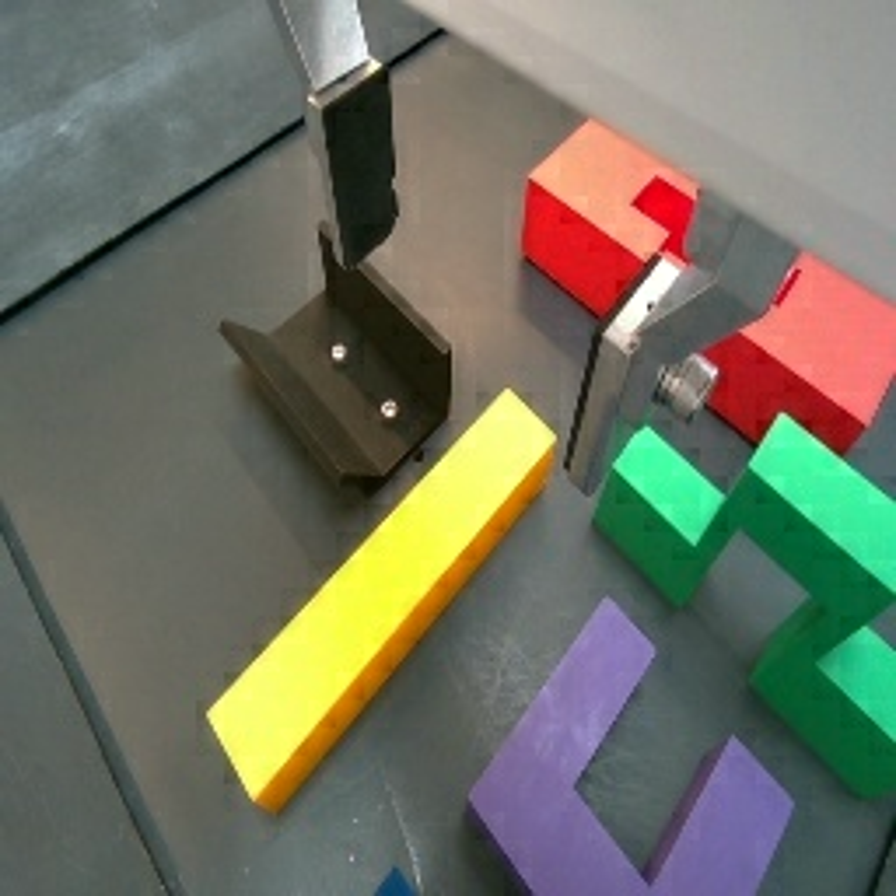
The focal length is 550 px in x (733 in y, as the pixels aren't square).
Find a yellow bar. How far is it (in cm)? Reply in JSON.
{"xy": [281, 715], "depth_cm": 23.8}
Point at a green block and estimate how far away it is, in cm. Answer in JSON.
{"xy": [827, 673], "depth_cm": 24.0}
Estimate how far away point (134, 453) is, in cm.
34.2
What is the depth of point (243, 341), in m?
0.334
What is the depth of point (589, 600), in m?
0.302
